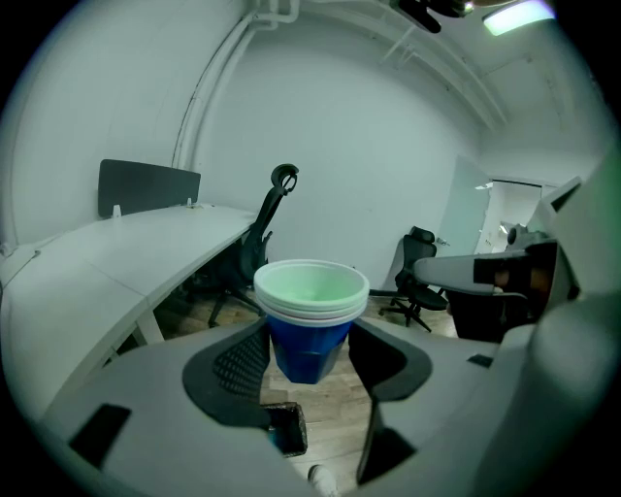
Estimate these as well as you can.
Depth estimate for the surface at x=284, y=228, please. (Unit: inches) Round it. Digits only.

56

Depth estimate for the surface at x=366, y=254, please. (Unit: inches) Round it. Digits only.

66

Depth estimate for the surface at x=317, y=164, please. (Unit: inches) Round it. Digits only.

50

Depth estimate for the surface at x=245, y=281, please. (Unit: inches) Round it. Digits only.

35

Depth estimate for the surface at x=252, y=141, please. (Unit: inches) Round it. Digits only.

42

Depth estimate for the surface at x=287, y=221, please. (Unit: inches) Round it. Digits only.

55

